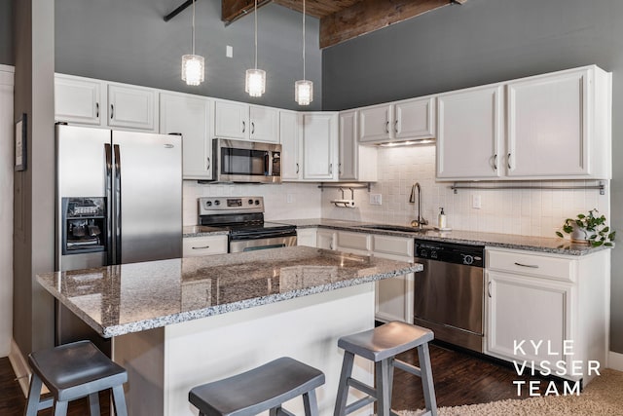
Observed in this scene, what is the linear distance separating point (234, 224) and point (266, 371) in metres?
3.12

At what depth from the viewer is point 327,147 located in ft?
15.8

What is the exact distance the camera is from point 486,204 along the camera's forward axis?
3.83 meters

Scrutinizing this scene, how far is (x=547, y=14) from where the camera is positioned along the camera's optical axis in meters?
3.47

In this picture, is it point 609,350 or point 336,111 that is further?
point 336,111

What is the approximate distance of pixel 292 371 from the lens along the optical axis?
62.1 inches

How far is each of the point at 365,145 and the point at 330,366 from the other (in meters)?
2.91

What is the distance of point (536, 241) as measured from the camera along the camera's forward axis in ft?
10.5

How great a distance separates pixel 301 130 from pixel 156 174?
6.65ft

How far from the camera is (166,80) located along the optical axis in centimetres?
425

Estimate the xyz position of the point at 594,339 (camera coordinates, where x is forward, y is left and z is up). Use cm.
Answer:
(297, -194, -90)

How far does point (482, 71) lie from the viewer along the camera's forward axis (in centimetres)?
389

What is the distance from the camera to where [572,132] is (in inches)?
118

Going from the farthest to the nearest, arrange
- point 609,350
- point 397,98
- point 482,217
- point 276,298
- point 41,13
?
point 397,98 → point 482,217 → point 609,350 → point 41,13 → point 276,298

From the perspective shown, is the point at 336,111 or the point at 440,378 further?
the point at 336,111

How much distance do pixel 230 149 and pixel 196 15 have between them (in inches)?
57.4

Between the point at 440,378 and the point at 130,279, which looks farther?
the point at 440,378

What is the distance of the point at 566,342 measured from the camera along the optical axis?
282 cm

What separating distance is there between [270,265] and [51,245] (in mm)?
1562

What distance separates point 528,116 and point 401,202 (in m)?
1.62

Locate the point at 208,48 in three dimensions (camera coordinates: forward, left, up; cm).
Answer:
(452, 107, 166)

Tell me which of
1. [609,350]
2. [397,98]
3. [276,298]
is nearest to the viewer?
[276,298]

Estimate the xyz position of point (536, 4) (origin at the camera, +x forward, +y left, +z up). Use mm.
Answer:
(3527, -1834, 1656)
